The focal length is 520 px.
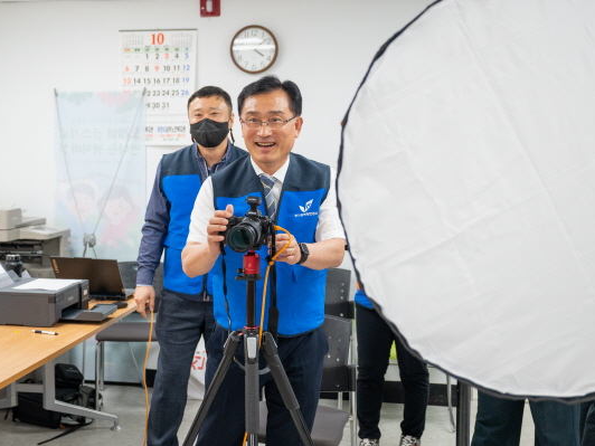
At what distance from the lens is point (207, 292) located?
1.98 m

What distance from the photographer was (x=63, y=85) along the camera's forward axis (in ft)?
12.3

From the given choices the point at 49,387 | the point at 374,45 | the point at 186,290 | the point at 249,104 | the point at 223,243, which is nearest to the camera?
the point at 223,243

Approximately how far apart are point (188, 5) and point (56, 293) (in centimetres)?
226

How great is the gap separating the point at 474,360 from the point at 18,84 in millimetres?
4095

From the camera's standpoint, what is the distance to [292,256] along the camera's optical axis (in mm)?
1194

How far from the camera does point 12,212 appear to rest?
323cm

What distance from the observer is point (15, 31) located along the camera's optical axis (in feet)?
12.3

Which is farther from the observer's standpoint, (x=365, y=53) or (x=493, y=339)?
(x=365, y=53)

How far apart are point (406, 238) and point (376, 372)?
211 cm

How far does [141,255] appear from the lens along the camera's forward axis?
2.09m

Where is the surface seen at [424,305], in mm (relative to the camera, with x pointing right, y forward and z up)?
(133, 546, -87)

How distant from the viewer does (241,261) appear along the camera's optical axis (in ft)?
4.64

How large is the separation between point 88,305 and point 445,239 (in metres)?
2.45

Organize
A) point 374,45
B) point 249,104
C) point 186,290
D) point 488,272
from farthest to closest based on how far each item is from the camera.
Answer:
point 374,45 → point 186,290 → point 249,104 → point 488,272

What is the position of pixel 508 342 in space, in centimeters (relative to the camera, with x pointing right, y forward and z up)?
(21, 53, -12)

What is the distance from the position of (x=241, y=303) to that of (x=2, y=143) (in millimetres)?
3239

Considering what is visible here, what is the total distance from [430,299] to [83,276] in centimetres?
252

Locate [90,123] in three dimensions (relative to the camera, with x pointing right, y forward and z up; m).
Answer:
(-1.48, 3.71, 0.71)

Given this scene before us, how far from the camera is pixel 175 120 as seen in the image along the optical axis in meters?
3.66

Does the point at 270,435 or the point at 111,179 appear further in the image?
the point at 111,179

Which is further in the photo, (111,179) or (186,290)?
(111,179)

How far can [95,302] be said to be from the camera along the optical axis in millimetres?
2749
